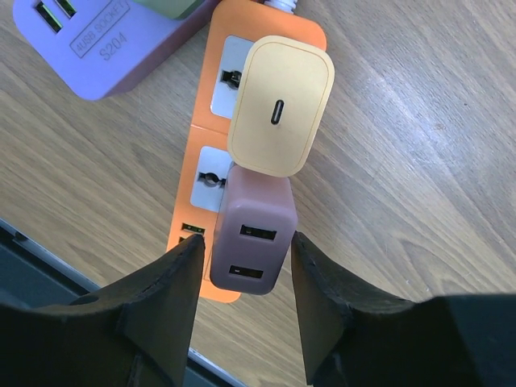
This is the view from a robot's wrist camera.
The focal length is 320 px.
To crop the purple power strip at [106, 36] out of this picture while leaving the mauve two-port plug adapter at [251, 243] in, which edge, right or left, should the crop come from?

left

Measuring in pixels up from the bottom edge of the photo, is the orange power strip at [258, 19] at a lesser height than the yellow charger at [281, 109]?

no

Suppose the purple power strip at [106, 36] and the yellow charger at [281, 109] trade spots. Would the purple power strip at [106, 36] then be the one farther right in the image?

yes

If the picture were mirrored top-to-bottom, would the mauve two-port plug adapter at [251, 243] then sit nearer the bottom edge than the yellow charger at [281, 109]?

no

